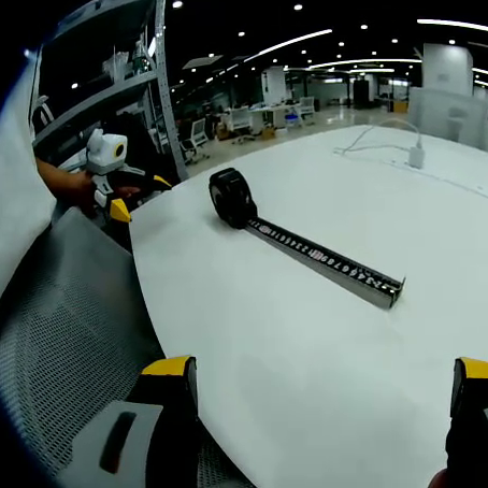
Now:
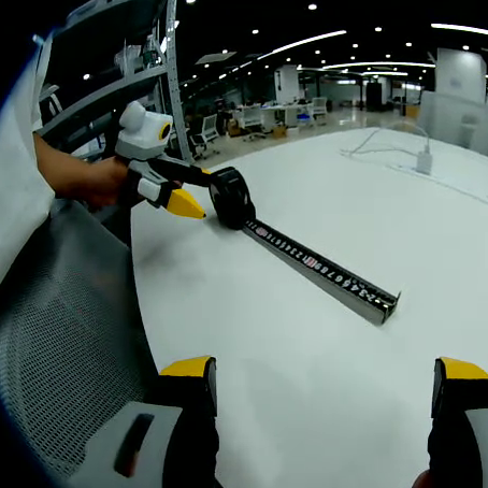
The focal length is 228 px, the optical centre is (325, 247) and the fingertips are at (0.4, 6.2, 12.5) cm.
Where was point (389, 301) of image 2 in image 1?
[394, 286]
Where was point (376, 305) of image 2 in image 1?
[383, 291]
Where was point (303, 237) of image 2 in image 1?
[306, 231]
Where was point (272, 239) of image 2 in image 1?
[276, 235]
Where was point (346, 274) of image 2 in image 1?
[352, 264]
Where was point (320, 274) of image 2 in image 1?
[327, 266]
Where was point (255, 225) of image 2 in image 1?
[258, 223]
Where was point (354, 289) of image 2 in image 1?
[360, 278]
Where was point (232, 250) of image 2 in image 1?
[236, 248]
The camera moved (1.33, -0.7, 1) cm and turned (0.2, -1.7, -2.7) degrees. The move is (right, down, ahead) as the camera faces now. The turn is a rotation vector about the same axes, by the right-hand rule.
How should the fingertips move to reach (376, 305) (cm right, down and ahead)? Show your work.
Match in image 1: (383, 291)
Lens distortion: small
Corrected for the turn = (383, 291) rotated by (-0.2, 1.7, 2.7) degrees = (388, 295)
Shift in x = 388 - 376 = 12 px
Pixels from centre = 388 - 325 = 63 px
Depth = (focal length × move right - pixels from centre × move ahead) / shift = (228 × 1.33 - 63 × 1) / 12 = (303.24 - 63) / 12 = 240.24 / 12 = 20.0 cm
Right of the camera ≈ 4.7 cm
Down from the camera ≈ 5.3 cm
Offset = (right, down, depth) - fingertips = (4.7, 5.3, 20.0) - (0.4, 6.2, 12.5) = (4.3, -0.9, 7.5) cm
Would the fingertips close on that exact spot? no
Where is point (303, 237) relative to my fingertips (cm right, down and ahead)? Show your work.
Match in image 1: (306, 231)
Lens distortion: small
Corrected for the turn = (306, 231) rotated by (-0.2, 1.7, 2.7) degrees = (314, 231)
Shift in x = 314 - 303 = 11 px
Pixels from centre = 314 - 325 = -11 px
Depth = (focal length × move right - pixels from centre × move ahead) / shift = (228 × 1.33 - (-11) × 1) / 11 = (303.24 - (-11)) / 11 = 314.24 / 11 = 28.6 cm
Right of the camera = (x - centre x) × depth / focal length = (303 - 325) × 28.6 / 228 = -2.8 cm
Down from the camera = (y - centre y) × depth / focal length = (237 - 247) × 28.6 / 228 = -1.3 cm
Offset = (right, down, depth) - fingertips = (-2.8, -1.3, 28.6) - (0.4, 6.2, 12.5) = (-3.2, -7.5, 16.1) cm
Would the fingertips close on that exact spot? no
